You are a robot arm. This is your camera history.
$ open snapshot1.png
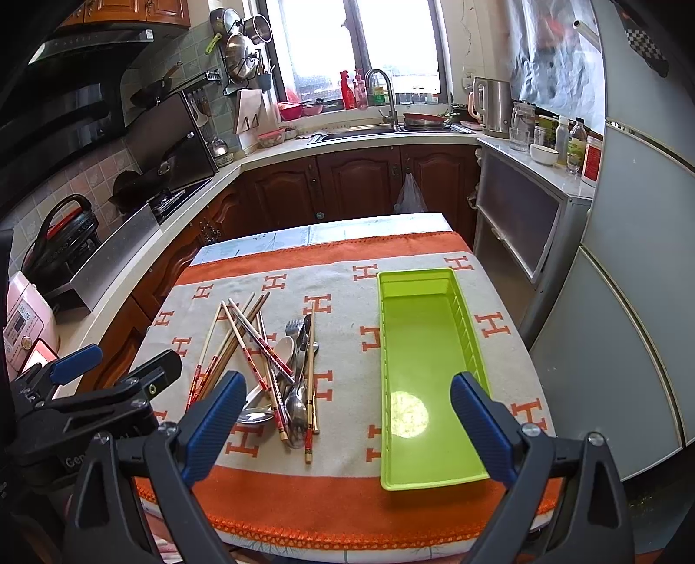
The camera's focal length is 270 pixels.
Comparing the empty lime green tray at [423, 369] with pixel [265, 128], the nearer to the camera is the empty lime green tray at [423, 369].
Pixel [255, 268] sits 54 cm from the camera.
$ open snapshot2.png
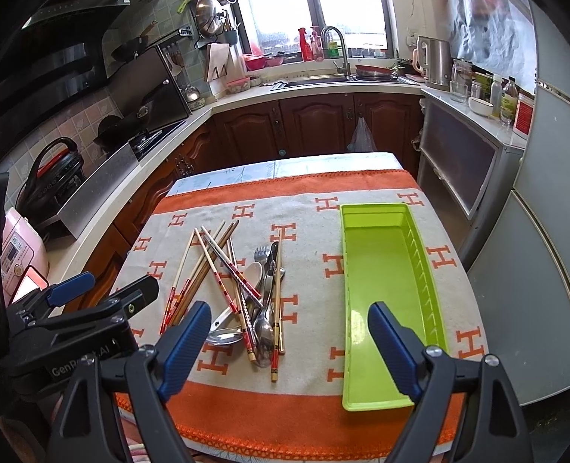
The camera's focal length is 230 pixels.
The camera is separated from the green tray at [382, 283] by 30 cm.
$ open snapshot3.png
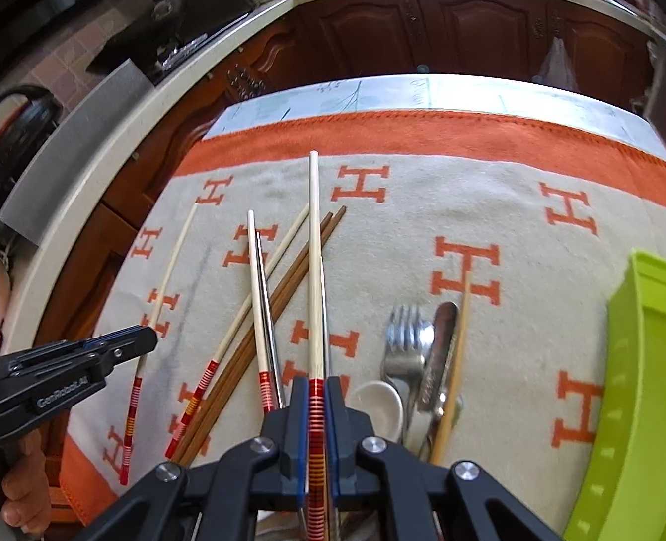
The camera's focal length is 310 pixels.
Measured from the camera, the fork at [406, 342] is 16 cm away.
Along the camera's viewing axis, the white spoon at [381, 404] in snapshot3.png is 14 cm out.
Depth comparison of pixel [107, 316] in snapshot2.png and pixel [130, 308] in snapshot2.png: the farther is pixel [130, 308] in snapshot2.png.
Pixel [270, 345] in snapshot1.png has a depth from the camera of 39 cm.
